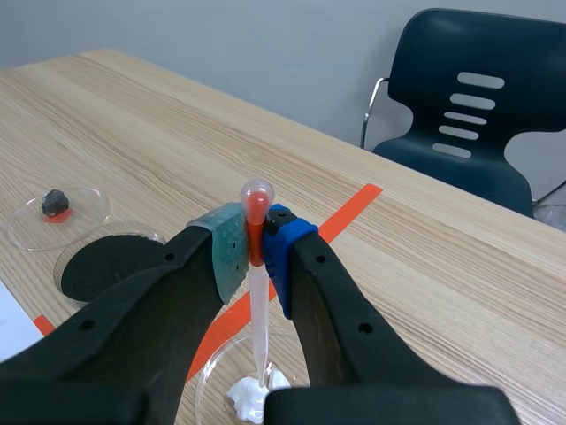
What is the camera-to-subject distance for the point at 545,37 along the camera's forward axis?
767 mm

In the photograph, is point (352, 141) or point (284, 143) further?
point (352, 141)

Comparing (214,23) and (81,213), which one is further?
(214,23)

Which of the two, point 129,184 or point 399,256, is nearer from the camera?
point 399,256

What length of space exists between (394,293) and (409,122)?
0.873 meters

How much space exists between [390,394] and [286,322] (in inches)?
9.11

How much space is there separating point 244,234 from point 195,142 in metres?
0.370

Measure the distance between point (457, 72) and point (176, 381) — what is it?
97.3cm

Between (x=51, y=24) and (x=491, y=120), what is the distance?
4.192 feet

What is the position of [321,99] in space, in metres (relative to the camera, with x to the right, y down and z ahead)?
(0.101, -0.339, 1.059)

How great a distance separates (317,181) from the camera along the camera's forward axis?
40.9 centimetres

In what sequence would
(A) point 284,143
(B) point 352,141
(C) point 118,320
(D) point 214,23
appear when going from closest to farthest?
(C) point 118,320, (A) point 284,143, (D) point 214,23, (B) point 352,141

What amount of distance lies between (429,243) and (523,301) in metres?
0.091

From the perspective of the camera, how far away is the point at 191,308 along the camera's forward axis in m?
0.090

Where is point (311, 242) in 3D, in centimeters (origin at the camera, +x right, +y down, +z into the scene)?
(0.6, 0.9, 9.7)

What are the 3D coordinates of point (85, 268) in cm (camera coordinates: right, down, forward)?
(-17.3, 5.0, 29.2)

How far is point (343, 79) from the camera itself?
100.7 centimetres

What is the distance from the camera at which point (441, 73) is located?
866 mm

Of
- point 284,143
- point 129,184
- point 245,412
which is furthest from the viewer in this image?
point 284,143

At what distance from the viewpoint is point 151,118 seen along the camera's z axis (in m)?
0.505

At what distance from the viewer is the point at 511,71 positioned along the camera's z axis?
32.04 inches

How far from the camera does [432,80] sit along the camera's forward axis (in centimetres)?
88.1

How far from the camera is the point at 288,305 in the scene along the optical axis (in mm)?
102
